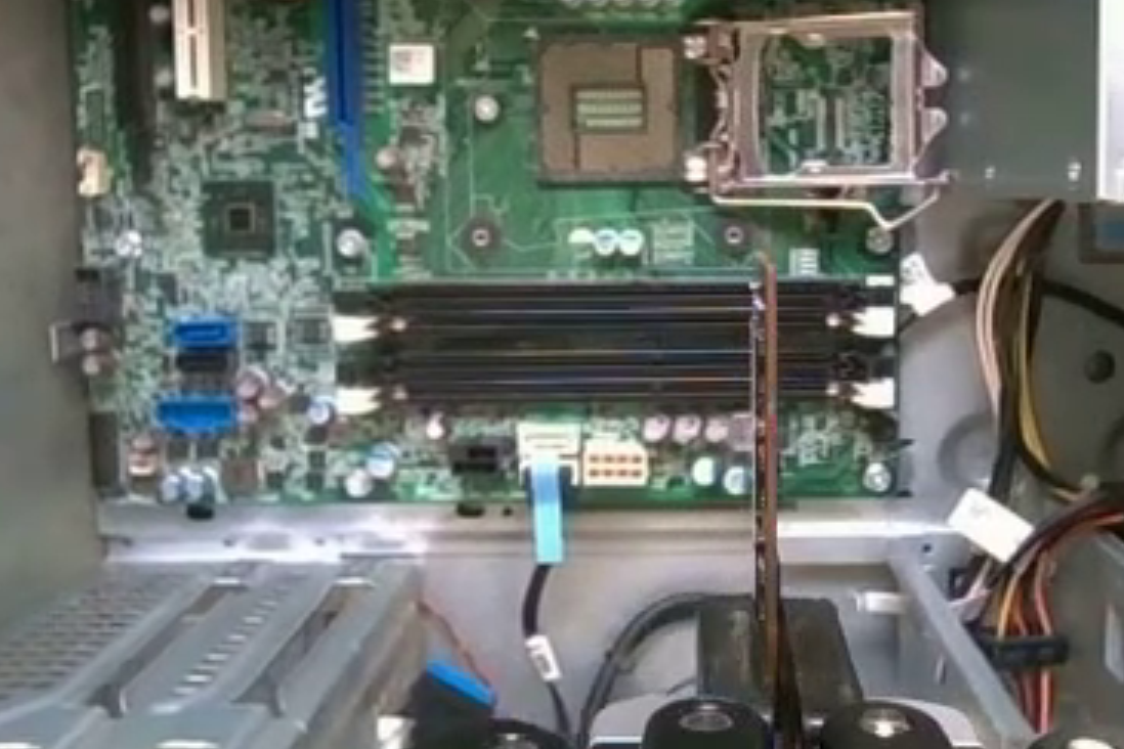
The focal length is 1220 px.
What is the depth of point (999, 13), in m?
0.28
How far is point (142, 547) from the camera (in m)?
0.38
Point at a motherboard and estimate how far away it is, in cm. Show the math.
Pixel: (489, 32)
Edges: (77, 91), (918, 87)
Apparent size = √((918 − 77)² + (91 − 87)²) = 841 px
Actual size ≈ 24.6 cm
Depth = focal length × actual size / apparent size = 1220 × 24.6 / 841 = 35.7 cm
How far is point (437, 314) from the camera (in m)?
0.36
